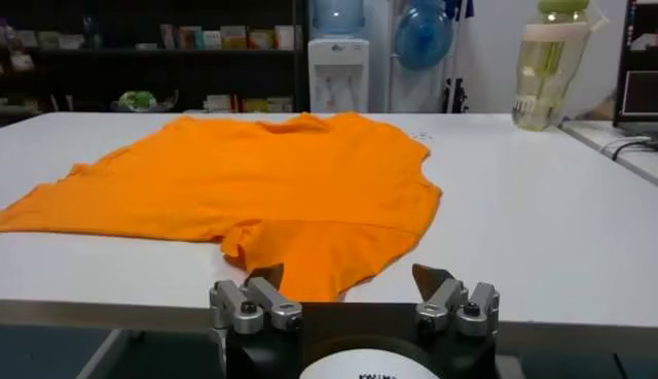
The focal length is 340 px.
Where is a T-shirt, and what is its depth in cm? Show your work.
Location: (258, 190)
Edge pixels: (8, 207), (438, 207)
Apparent size = 438 - 8 = 430 px
Physical size ≈ 54.2 cm
Distance = focal length × physical size / apparent size = 340 × 54.2 / 430 = 42.9 cm
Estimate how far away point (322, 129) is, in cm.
66.9
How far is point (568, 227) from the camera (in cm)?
37.3
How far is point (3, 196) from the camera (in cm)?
46.2
